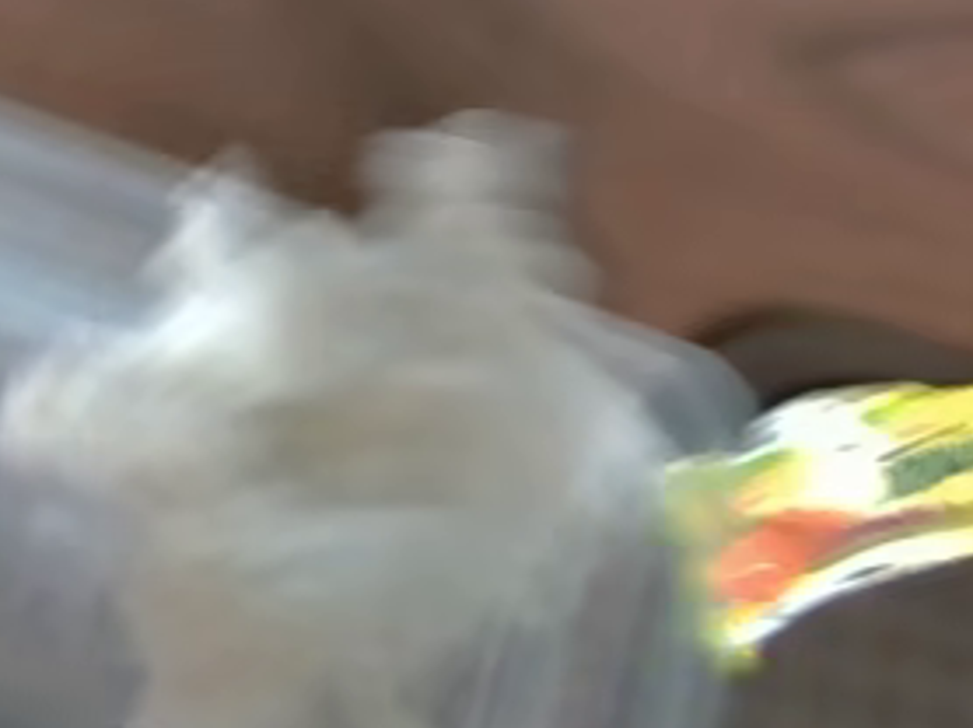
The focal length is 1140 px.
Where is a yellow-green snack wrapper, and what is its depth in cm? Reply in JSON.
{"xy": [894, 477], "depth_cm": 30.9}
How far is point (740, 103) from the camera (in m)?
0.359
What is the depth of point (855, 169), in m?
0.358
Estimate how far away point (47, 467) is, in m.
0.298
